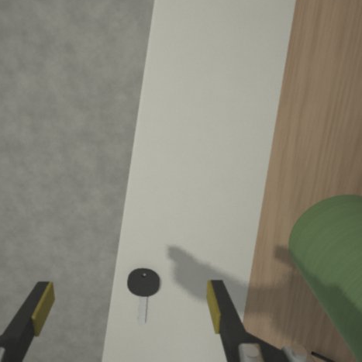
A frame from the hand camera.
Operator: What distance along the pointing axis separates the jaws from the key at 143,288?
Robot: About 10.1 cm.
Operator: Relative to where the hand is now, is the mug at 356,272 left or right?
Robot: Right.
Operator: In the direction the gripper is pointing, how far off is the mug at 356,272?
Robot: About 2.6 cm.
